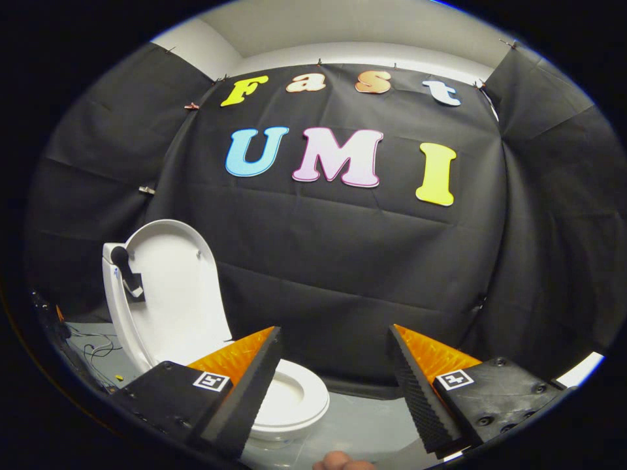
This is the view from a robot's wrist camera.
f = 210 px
How far does point column 473, row 343 lie from the point of view of this shot? Answer in a sentence. -> I'd say 505 mm.
How far into the scene is point column 395, row 121, counting from the camera? Tell me briefly. -> 807 mm or so.
what's the real distance point column 414, row 265 to point column 374, row 89
Tell me briefly. -> Approximately 1070 mm.
